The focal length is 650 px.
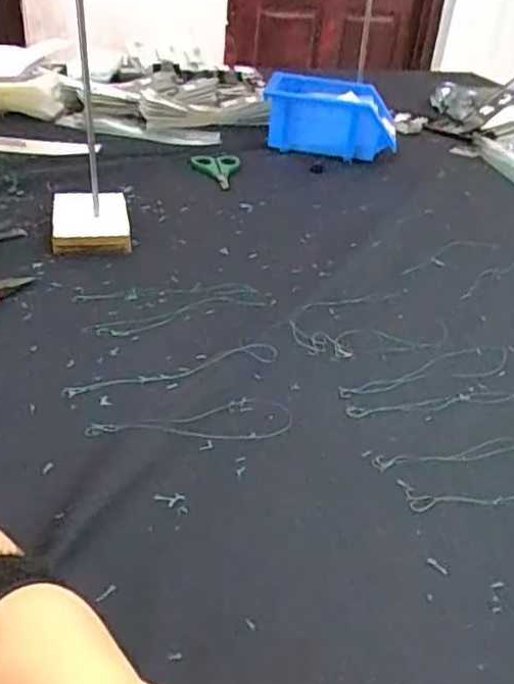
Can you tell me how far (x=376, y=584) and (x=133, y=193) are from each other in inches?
19.46

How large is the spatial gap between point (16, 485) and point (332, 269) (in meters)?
0.349

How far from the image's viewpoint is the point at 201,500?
0.372 m

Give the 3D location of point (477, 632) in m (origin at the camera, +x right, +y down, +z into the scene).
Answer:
(0.107, 0.141, 0.317)

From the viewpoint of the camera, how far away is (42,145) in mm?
810

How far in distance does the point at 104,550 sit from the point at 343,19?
2288 millimetres

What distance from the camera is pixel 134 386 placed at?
446 mm

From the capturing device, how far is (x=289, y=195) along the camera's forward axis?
74.5 cm

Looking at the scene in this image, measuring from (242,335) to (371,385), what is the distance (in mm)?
107

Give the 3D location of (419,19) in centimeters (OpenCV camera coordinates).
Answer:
(59.9, -118.9, 236.1)

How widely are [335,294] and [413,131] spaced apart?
21.48 inches

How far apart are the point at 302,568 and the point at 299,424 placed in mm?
115

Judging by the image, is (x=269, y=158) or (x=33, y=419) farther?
(x=269, y=158)

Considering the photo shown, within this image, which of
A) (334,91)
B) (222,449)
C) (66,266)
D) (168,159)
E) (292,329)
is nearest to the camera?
(222,449)

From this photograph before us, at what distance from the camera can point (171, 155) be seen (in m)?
0.830

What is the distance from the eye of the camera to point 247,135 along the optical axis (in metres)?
0.920

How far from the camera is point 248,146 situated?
88.0 cm

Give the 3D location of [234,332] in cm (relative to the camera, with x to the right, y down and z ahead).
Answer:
(-1.8, -0.8, 50.8)

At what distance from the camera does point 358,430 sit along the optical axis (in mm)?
428

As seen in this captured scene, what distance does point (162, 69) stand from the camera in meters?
1.000

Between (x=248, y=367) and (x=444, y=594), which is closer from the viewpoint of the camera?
(x=444, y=594)

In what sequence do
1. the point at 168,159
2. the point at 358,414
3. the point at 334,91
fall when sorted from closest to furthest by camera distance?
1. the point at 358,414
2. the point at 168,159
3. the point at 334,91

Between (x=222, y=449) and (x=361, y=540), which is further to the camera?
(x=222, y=449)
